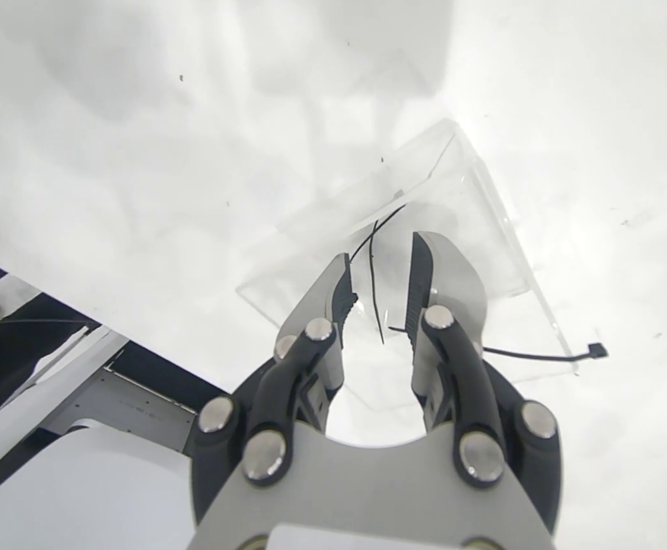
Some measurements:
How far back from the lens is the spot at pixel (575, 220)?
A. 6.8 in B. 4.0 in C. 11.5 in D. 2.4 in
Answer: B.
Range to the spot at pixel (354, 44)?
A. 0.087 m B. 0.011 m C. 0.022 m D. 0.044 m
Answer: A.
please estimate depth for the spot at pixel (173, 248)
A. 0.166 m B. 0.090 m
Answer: A.
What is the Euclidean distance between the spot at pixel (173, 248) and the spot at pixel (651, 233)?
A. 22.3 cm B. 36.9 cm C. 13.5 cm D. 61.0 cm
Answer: A.
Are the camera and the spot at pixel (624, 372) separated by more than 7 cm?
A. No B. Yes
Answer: B.
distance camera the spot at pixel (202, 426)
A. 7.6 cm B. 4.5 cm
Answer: A.
